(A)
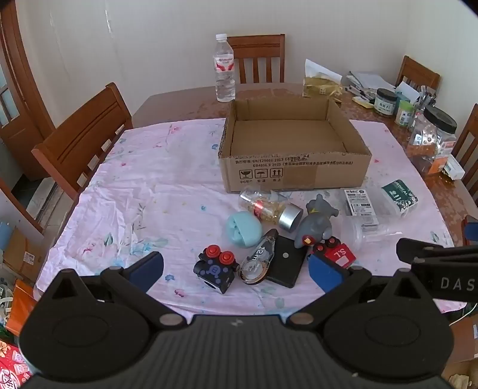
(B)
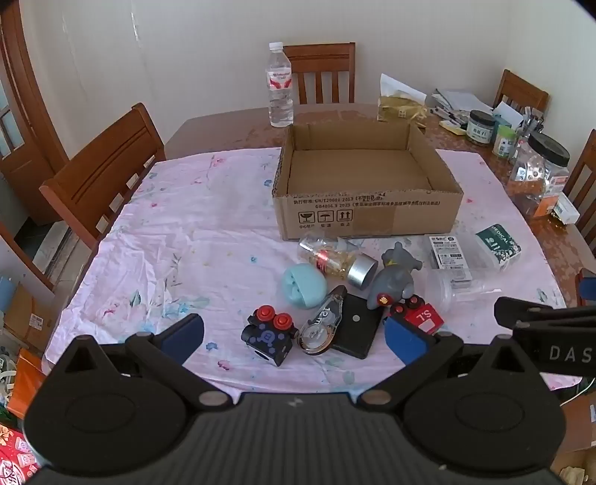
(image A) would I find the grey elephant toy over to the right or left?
right
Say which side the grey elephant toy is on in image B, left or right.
right
